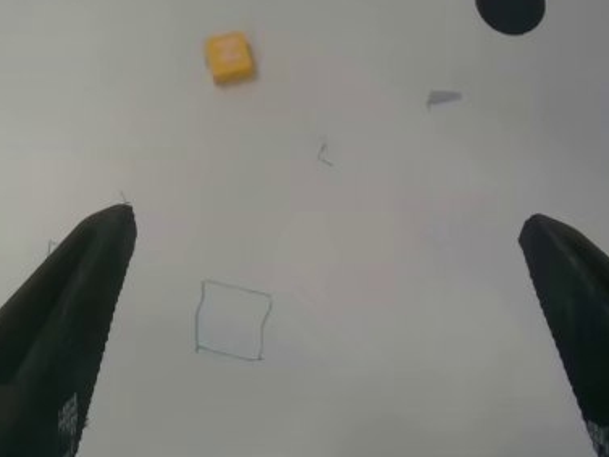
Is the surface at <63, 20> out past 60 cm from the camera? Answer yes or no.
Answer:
no
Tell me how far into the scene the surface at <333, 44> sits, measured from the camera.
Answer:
40.9 cm
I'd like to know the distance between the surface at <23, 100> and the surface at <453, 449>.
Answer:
39.6 cm
